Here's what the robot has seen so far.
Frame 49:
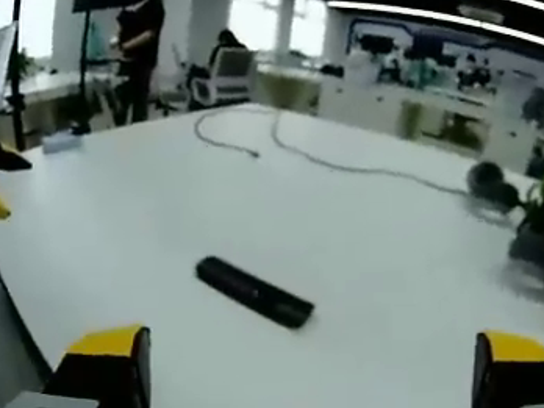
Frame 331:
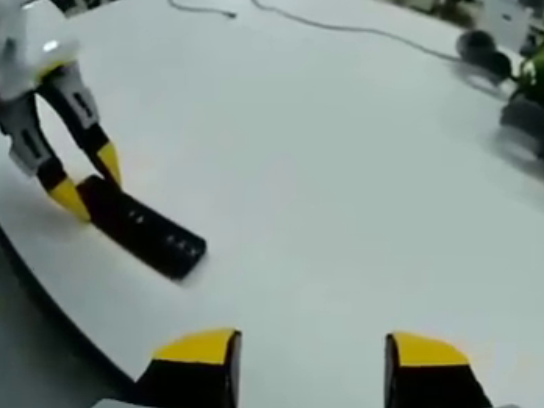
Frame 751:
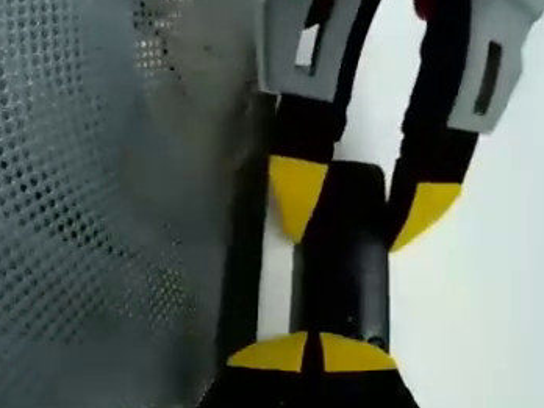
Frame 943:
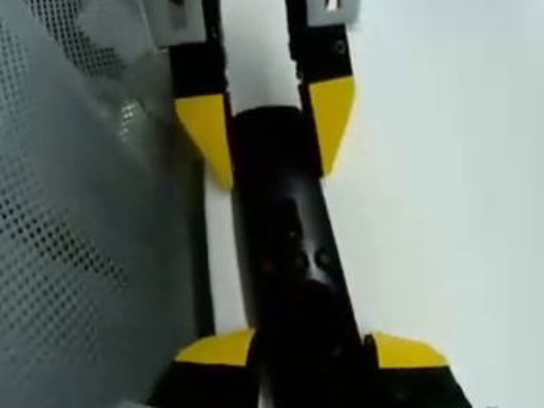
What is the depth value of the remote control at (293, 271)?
~129 mm
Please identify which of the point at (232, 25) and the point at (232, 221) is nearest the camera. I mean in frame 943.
the point at (232, 221)
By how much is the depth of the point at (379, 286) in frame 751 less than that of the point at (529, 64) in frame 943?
53 mm
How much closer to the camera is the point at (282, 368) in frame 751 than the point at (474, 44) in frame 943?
117 mm
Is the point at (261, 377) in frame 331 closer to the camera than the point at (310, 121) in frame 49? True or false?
true
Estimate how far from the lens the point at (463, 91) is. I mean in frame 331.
~503 mm
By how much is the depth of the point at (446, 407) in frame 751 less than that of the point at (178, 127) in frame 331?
249 mm
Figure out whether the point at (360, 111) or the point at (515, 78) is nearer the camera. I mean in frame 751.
the point at (515, 78)
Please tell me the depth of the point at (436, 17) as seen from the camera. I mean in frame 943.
~217 mm
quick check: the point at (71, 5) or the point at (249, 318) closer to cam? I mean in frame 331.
the point at (249, 318)
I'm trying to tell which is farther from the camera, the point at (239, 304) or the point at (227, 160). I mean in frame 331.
the point at (227, 160)
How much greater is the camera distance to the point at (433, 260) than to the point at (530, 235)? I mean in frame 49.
~92 mm
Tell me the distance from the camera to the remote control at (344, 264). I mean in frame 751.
~137 mm
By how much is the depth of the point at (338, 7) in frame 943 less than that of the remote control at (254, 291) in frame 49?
247 mm
